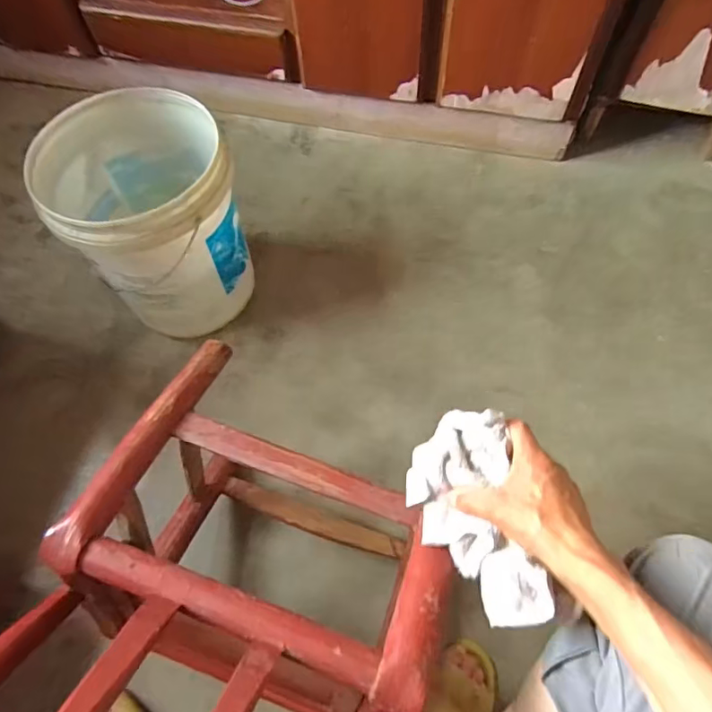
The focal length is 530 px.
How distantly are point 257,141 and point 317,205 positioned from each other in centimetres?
25.2

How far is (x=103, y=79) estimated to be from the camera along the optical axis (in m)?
1.292

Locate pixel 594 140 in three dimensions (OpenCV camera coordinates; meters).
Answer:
(0.510, -0.462, 1.126)

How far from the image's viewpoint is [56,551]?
0.481m

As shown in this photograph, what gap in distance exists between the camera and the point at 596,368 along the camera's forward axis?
963 mm

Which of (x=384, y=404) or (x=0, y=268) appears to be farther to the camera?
(x=0, y=268)

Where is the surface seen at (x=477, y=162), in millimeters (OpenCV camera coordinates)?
(265, -422, 1149)

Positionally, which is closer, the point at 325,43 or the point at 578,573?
the point at 578,573

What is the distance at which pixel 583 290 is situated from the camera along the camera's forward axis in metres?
1.010

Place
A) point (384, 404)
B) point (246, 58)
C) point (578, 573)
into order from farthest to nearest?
point (246, 58) → point (384, 404) → point (578, 573)

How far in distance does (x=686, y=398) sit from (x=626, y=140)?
0.562 m

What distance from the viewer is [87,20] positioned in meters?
1.151

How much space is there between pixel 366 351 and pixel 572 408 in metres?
0.384

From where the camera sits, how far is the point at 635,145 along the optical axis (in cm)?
113.3

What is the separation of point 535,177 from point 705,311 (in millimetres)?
425

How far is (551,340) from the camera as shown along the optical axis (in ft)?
3.186

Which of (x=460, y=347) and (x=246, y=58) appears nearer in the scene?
(x=460, y=347)

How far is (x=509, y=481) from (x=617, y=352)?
0.633m

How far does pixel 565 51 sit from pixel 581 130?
0.234 metres

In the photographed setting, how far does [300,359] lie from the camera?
1019 mm

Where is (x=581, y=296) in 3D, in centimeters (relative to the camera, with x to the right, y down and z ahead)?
(43.2, -11.4, 100.7)

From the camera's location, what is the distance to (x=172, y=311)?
89.1 cm

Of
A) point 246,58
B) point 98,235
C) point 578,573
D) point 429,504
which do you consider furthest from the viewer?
point 246,58
